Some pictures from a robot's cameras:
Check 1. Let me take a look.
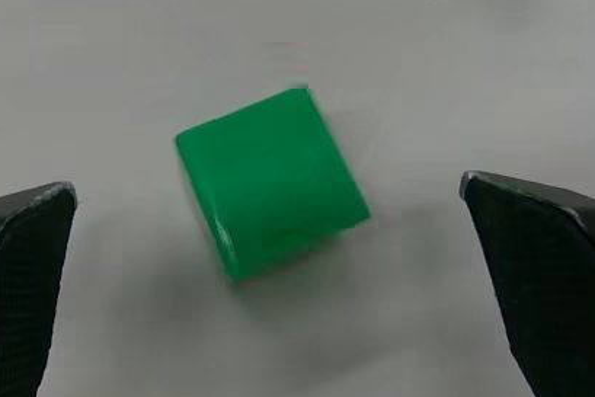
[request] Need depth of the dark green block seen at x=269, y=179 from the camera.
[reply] approximately 4.3 inches
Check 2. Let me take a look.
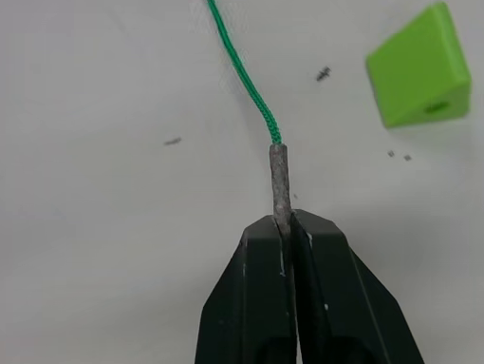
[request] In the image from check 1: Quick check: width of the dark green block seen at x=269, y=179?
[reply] approximately 1.1 inches
